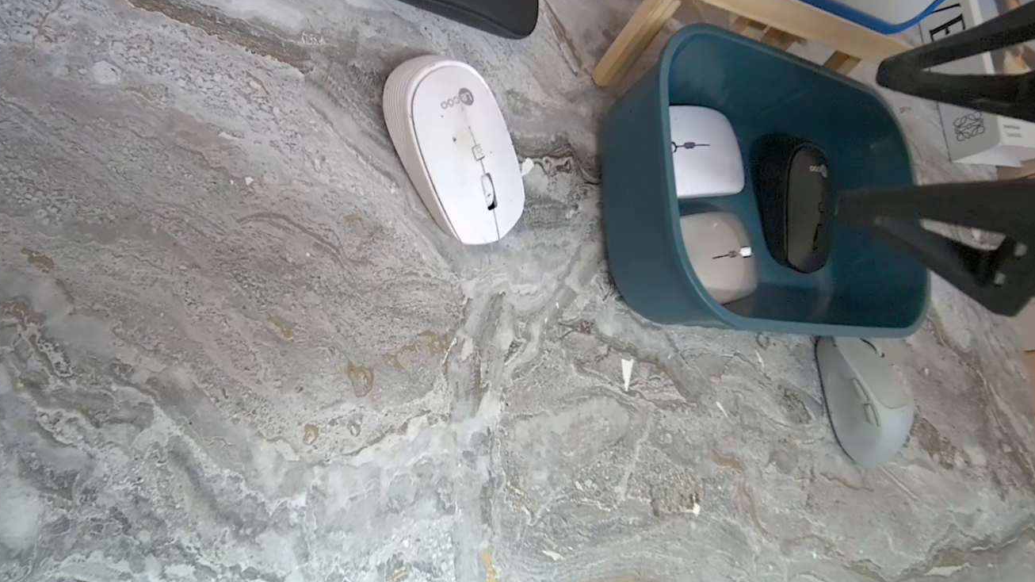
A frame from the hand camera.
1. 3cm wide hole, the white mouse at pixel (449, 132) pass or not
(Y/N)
N
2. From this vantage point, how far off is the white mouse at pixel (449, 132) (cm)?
26.5
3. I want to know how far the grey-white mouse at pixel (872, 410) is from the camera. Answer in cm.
36.9
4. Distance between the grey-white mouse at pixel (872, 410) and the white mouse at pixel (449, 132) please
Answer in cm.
34.6
